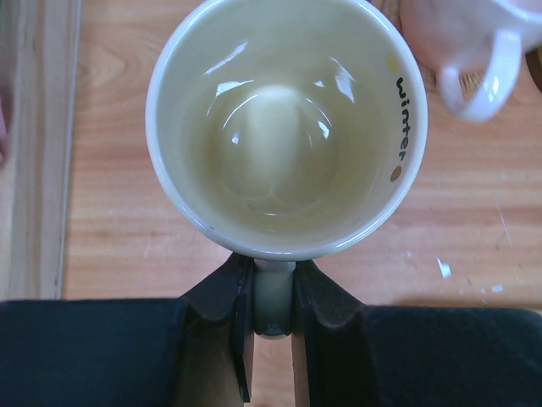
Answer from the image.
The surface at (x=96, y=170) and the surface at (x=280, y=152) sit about 17 centimeters from each other.
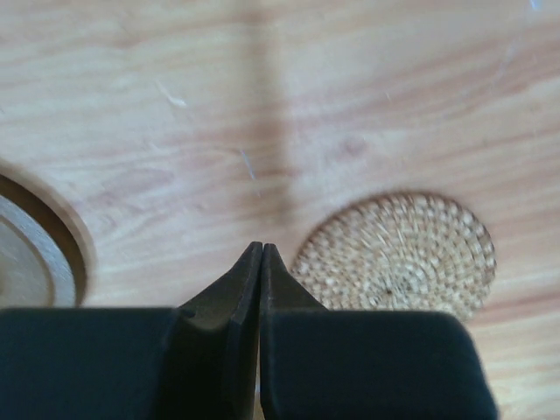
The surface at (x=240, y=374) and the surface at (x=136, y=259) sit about 12 centimeters from each other.
